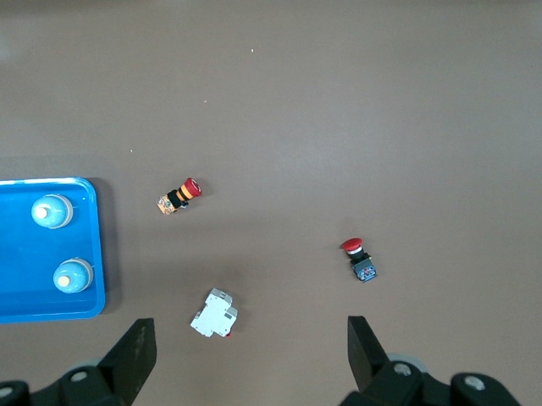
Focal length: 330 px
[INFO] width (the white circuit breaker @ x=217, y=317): 6.1 centimetres
